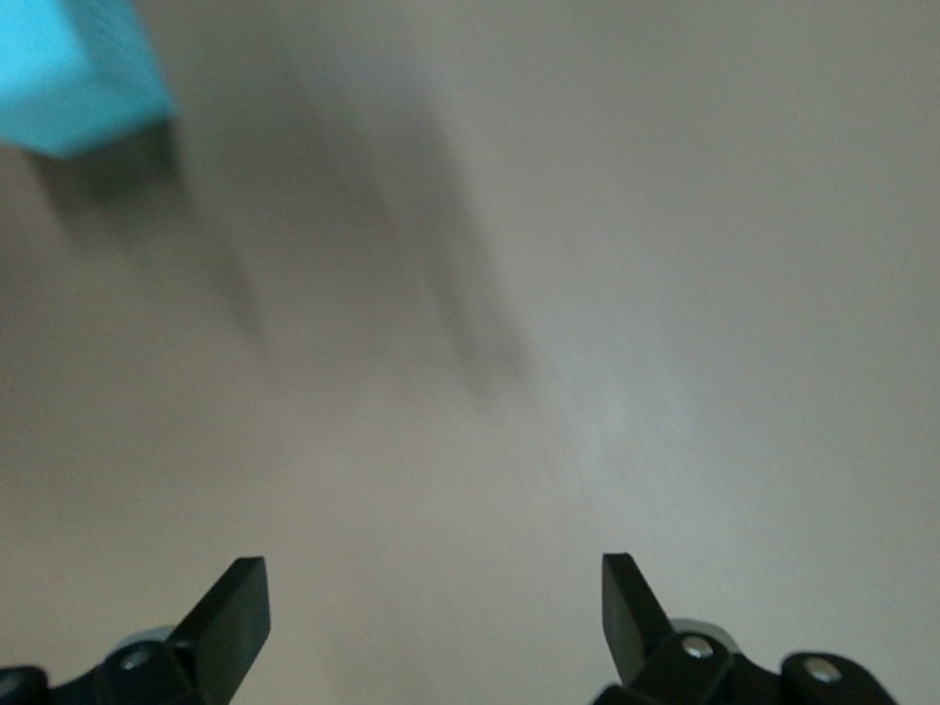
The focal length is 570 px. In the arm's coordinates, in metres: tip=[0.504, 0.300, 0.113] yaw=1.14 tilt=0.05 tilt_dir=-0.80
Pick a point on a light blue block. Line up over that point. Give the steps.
Light blue block: at (82, 84)
Where the gripper would land: (453, 438)
Error right in the picture ≈ -0.126 m
Error up in the picture ≈ 0.150 m
Picture right, in the arm's axes = (cos(yaw), sin(yaw)) = (cos(1.14), sin(1.14)) = (0.418, 0.909)
Picture up, in the arm's axes = (-sin(yaw), cos(yaw)) = (-0.909, 0.418)
Move = error right × picture right + error up × picture up = -0.126 × (0.418, 0.909) + 0.150 × (-0.909, 0.418) = (-0.189, -0.052) m
Target = tip + move = (0.504, 0.300) + (-0.189, -0.052) = (0.315, 0.248) m
Distance to move = √((-0.189)² + (-0.052)²) = 0.196 m
Already lined up (within 0.02 m)? 0.196 ≥ 0.02, so no
